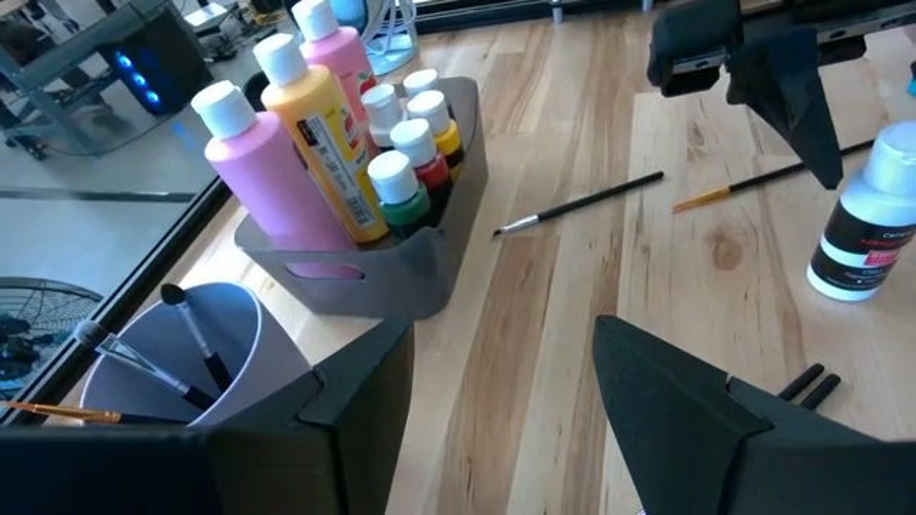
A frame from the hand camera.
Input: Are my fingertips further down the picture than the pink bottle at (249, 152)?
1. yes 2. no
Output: 1.
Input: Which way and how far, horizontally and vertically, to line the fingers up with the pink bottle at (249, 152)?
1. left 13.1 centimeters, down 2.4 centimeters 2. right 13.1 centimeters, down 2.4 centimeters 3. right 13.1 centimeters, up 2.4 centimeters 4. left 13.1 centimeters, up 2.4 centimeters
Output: 4.
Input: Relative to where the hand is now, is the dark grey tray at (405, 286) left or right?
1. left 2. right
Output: 1.
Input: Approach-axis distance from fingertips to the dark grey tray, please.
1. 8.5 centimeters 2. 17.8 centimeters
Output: 2.
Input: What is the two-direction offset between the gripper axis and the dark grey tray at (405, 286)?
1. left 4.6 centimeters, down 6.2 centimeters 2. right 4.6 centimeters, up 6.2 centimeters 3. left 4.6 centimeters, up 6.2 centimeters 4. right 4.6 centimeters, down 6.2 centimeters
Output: 1.
